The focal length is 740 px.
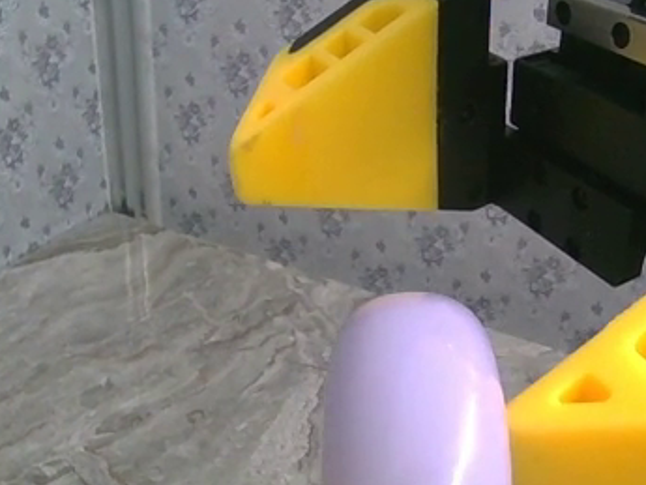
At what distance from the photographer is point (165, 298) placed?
692mm

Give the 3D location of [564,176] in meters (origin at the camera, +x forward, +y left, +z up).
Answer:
(0.184, -0.062, 0.017)

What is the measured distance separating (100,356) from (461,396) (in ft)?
1.890

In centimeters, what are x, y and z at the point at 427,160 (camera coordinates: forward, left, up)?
(19.6, -2.8, 2.2)

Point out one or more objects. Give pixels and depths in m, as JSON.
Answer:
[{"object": "charging case", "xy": [418, 480], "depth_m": 0.068}]

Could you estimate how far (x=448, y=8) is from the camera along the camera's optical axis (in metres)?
0.177

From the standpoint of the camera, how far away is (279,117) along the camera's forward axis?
170mm

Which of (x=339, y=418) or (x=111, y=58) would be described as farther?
(x=111, y=58)

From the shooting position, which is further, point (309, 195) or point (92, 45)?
point (92, 45)

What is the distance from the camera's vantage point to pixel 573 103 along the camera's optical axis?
0.179 metres

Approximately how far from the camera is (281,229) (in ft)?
2.733

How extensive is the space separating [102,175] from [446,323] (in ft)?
2.699

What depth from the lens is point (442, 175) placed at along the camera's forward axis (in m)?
0.201

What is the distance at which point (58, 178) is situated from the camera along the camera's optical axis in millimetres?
797

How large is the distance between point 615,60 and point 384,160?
61 millimetres

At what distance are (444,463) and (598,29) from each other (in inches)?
5.45

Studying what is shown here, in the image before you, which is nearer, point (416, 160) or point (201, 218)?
point (416, 160)

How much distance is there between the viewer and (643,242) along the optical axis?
17.1 centimetres
